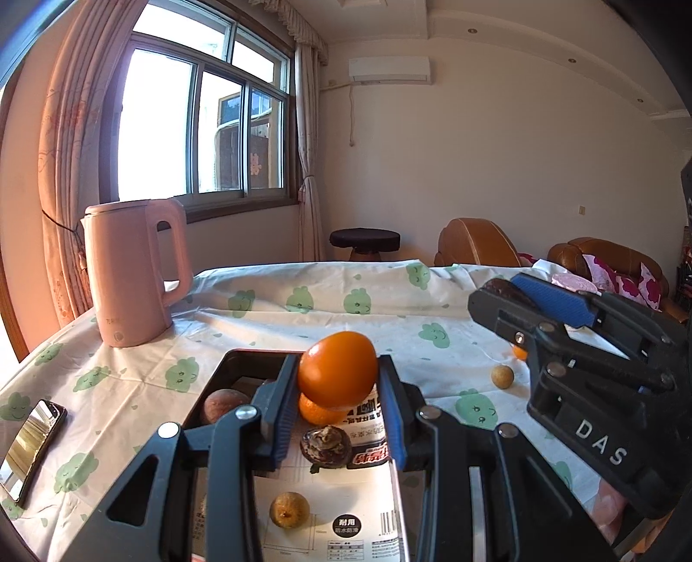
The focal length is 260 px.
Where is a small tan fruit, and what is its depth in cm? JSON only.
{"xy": [502, 376], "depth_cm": 24.0}
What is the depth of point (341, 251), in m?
2.476
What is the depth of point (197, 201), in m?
1.270
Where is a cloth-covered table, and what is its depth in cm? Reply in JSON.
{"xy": [328, 303], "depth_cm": 42.3}
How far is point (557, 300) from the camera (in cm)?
10.8
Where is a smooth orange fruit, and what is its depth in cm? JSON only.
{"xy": [337, 376], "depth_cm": 10.0}
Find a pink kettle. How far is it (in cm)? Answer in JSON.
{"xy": [131, 275], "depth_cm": 29.5}
